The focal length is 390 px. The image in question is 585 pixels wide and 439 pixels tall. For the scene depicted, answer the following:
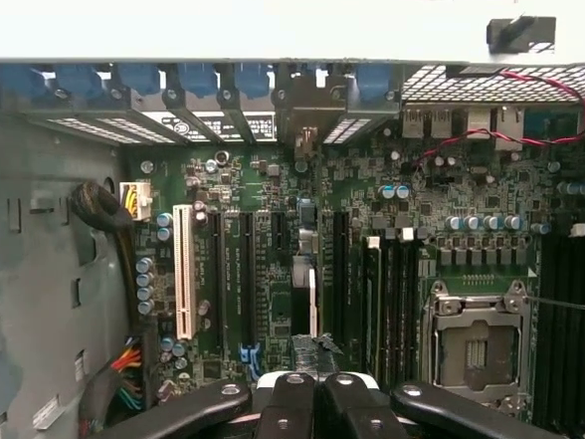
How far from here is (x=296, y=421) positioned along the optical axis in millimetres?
85

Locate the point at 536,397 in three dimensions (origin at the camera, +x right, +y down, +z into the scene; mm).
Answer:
(173, 126, 271)

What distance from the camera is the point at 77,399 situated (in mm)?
198

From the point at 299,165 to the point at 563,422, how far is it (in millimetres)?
257

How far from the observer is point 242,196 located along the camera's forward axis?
10.15 inches

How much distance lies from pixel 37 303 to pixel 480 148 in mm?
265

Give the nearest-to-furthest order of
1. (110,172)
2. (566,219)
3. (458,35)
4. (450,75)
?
(458,35)
(450,75)
(110,172)
(566,219)

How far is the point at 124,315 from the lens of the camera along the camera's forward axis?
0.257 m

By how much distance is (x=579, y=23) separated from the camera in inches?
4.27

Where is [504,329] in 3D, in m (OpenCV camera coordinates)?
(0.147, 0.076, 0.266)

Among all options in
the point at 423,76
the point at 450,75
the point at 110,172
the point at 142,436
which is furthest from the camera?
the point at 110,172

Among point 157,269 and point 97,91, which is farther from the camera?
point 157,269

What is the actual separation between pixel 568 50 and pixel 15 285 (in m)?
0.207

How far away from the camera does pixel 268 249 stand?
261 mm

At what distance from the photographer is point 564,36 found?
0.109m

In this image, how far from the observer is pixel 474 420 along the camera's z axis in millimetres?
87

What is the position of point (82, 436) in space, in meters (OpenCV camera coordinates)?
(-0.107, 0.110, 0.195)

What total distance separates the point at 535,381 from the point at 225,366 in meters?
0.218

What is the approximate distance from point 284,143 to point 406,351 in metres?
0.162

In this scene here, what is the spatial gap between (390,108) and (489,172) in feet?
0.481

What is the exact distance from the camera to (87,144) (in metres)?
0.211

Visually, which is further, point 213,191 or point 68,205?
point 213,191

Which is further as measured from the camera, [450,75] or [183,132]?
[183,132]
